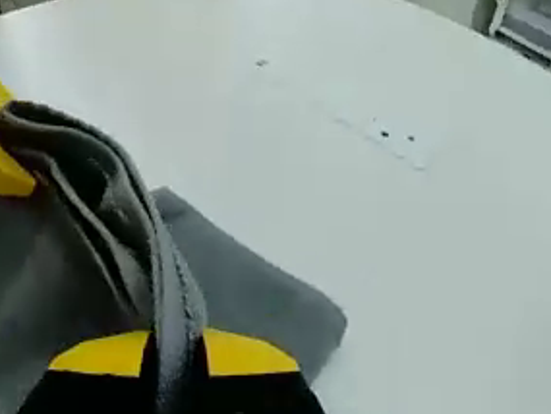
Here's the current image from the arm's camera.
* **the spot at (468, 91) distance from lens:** 583 millimetres.
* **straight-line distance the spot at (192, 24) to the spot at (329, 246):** 478 millimetres.
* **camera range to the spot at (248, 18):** 662 millimetres.
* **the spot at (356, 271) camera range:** 318 millimetres.
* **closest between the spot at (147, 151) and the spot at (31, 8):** The spot at (147, 151).
